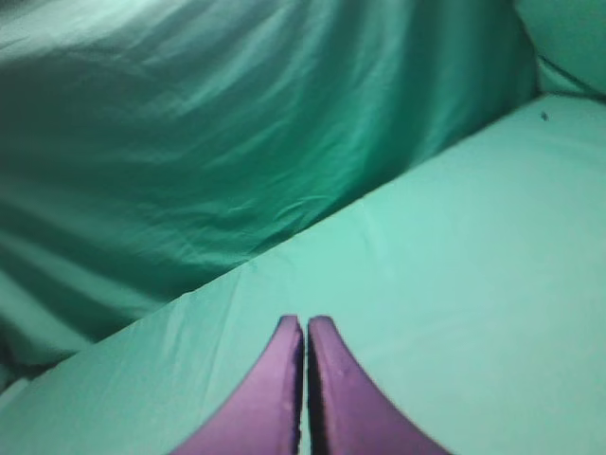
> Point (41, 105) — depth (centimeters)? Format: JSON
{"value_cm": 67.4}
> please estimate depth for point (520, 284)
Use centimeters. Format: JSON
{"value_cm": 39.3}
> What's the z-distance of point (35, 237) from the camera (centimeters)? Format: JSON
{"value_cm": 78.6}
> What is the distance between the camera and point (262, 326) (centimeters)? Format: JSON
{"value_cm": 57.1}
